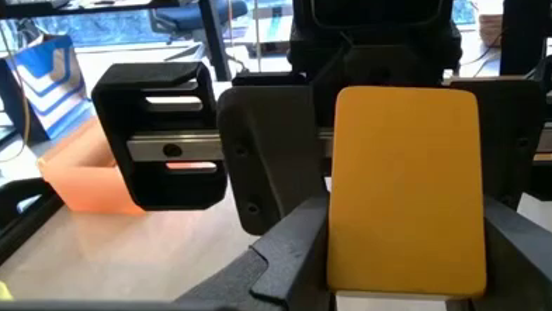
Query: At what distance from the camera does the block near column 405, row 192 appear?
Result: 8.7cm.
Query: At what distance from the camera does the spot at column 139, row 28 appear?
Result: 342.7cm.
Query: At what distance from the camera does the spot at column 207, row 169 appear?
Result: 18.6cm.
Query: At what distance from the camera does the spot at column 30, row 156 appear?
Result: 259.8cm.
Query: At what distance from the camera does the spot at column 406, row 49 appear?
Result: 14.7cm.
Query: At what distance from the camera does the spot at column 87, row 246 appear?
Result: 50.2cm.
